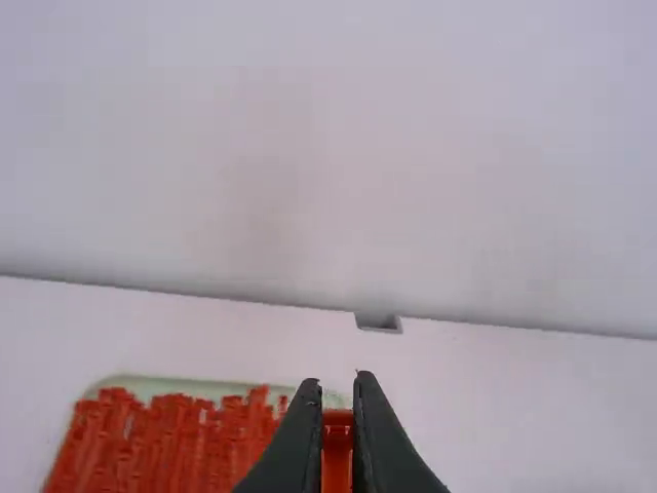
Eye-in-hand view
What's the depth of the point at (186,43) in this frame? Reply in plain English.
=> That's 35.7 centimeters.
From the camera, how far is the point at (482,325)? Reply in plain English.
=> About 60.6 centimeters.
Guess how far the point at (463,36) is from the lens. Reply in plain English.
=> 38.0 centimeters or so.
depth of the point at (486,382)
Reply in plain English.
=> It's 51.8 centimeters away.
Range to the point at (627,417)? Reply in plain English.
=> Estimated at 53.5 centimeters.
